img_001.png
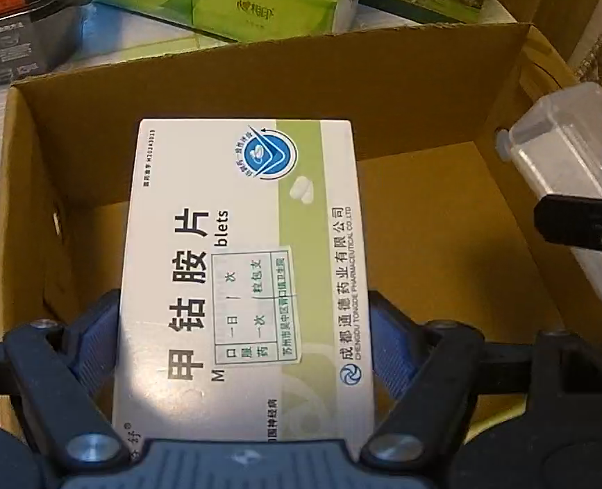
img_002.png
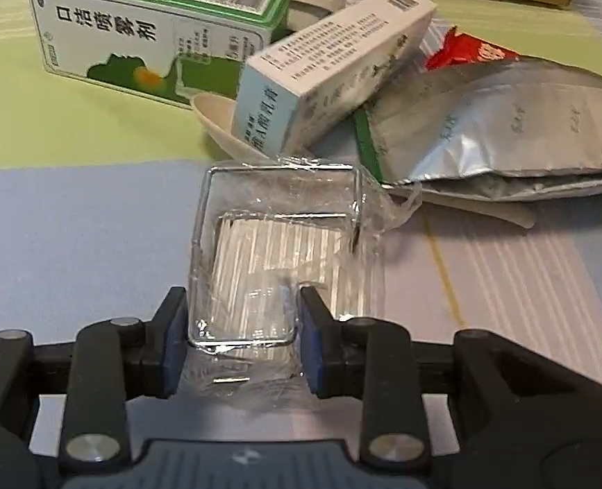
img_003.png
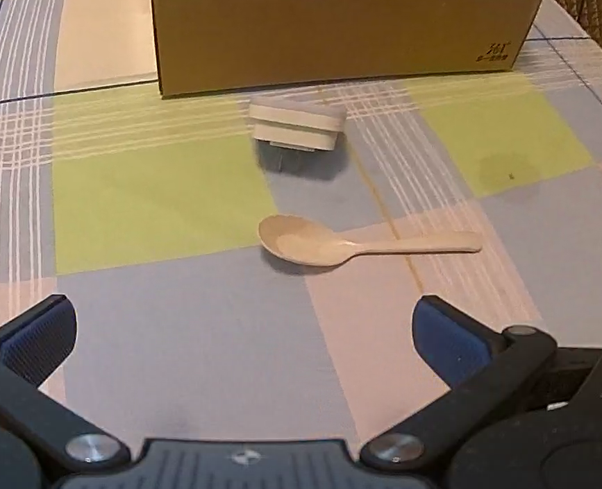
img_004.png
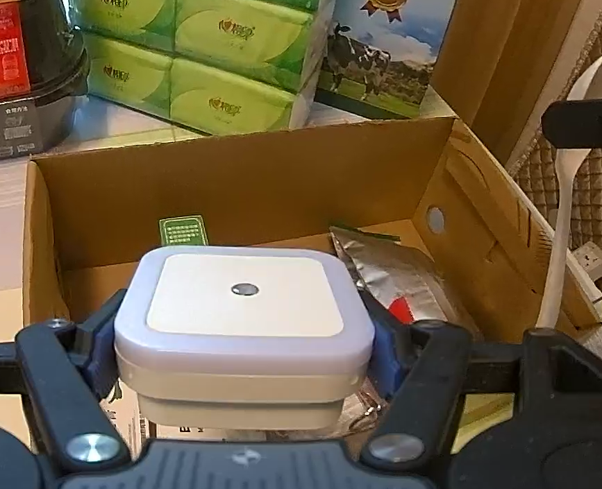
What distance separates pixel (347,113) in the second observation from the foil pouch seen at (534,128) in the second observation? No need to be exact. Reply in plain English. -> Estimated: 8cm.
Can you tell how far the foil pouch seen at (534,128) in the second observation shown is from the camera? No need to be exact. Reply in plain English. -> About 19cm from the camera.
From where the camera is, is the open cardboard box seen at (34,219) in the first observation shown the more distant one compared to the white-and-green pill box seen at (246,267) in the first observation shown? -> Yes.
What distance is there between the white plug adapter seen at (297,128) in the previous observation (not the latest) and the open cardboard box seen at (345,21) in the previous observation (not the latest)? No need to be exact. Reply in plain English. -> Roughly 11cm.
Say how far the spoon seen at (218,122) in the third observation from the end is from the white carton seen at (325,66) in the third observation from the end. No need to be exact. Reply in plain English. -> Estimated: 5cm.
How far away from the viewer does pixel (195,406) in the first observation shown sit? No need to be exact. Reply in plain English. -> It's roughly 13cm from the lens.
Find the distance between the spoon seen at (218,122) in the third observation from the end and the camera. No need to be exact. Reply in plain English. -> 20cm, roughly.
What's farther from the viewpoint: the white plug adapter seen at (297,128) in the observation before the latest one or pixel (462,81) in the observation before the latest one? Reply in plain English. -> I'd go with pixel (462,81) in the observation before the latest one.
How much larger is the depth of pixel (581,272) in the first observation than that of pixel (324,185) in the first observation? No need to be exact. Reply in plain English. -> The gap is 17cm.
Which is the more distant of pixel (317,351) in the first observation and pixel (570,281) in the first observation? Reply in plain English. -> Pixel (570,281) in the first observation.
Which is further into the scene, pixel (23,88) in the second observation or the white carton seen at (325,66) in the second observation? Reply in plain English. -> Pixel (23,88) in the second observation.
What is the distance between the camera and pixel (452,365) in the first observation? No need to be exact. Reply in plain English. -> The depth is 9cm.
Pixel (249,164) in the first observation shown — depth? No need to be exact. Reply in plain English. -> That's 15cm.
